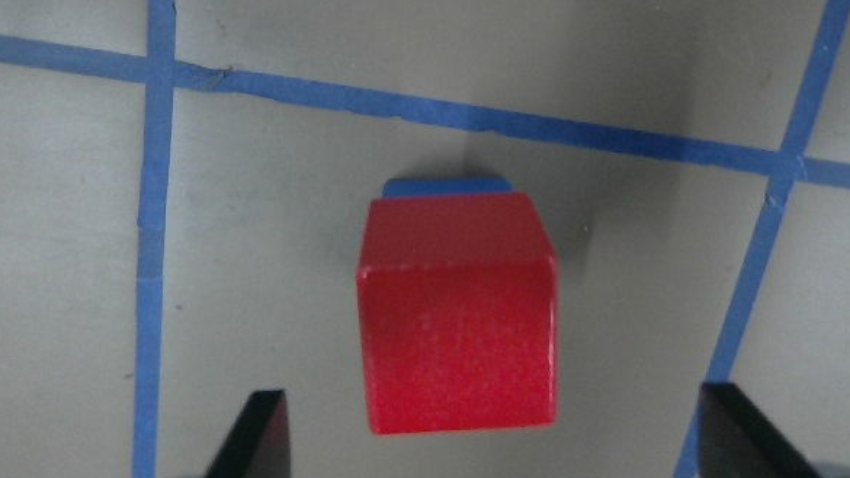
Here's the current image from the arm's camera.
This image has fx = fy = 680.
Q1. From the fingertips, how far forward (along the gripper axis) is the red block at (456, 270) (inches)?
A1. 0.4in

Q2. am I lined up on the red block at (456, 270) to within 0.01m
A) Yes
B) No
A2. B) No

